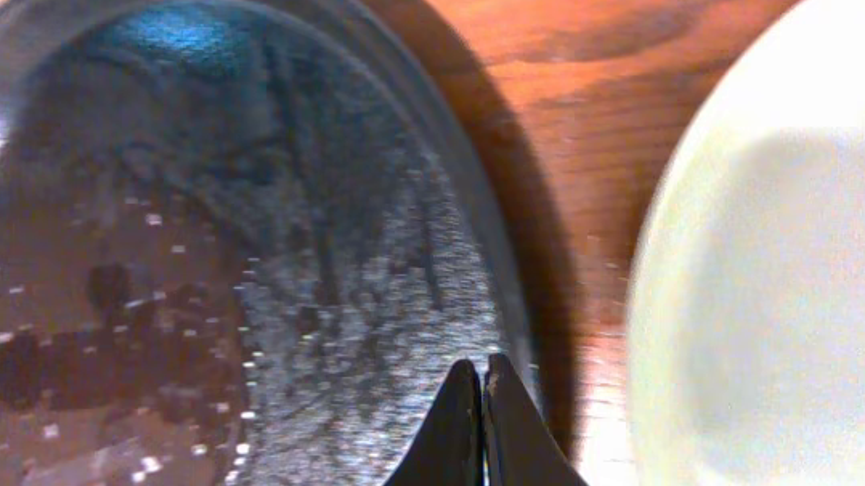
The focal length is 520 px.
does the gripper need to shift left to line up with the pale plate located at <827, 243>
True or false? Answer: false
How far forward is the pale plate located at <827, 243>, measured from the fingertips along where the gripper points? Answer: ~4 centimeters
